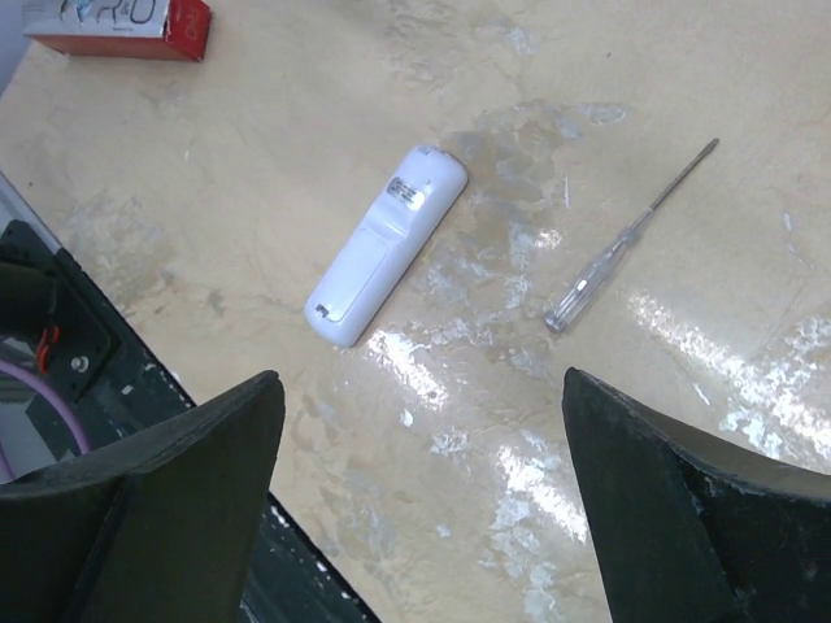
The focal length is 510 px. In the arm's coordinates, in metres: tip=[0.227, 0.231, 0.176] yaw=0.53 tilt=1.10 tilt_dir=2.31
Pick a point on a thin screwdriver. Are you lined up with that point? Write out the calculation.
Thin screwdriver: at (595, 273)
Going straight down, the gripper lands at: (527, 399)
Offset right in the picture ≈ 0.042 m
Offset up in the picture ≈ 0.068 m
Picture right, in the arm's axes = (cos(yaw), sin(yaw)) = (cos(0.53), sin(0.53)) = (0.863, 0.506)
Picture up, in the arm's axes = (-sin(yaw), cos(yaw)) = (-0.506, 0.863)
Move = offset right × picture right + offset up × picture up = 0.042 × (0.863, 0.506) + 0.068 × (-0.506, 0.863) = (0.002, 0.080) m
New position = tip + move = (0.227, 0.231) + (0.002, 0.080) = (0.229, 0.311) m
Length of the move = √(0.002² + 0.080²) = 0.080 m
Lined up (within 0.02 m)? 0.080 ≥ 0.02, so no
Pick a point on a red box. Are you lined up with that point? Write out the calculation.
Red box: at (134, 29)
Going straight down, the gripper lands at: (527, 399)
Offset right in the picture ≈ -0.296 m
Offset up in the picture ≈ 0.295 m
Picture right, in the arm's axes = (cos(yaw), sin(yaw)) = (cos(0.53), sin(0.53)) = (0.863, 0.506)
Picture up, in the arm's axes = (-sin(yaw), cos(yaw)) = (-0.506, 0.863)
Move = offset right × picture right + offset up × picture up = -0.296 × (0.863, 0.506) + 0.295 × (-0.506, 0.863) = (-0.405, 0.105) m
New position = tip + move = (0.227, 0.231) + (-0.405, 0.105) = (-0.178, 0.336) m
Length of the move = √((-0.405)² + 0.105²) = 0.418 m
Lined up (within 0.02 m)? 0.418 ≥ 0.02, so no
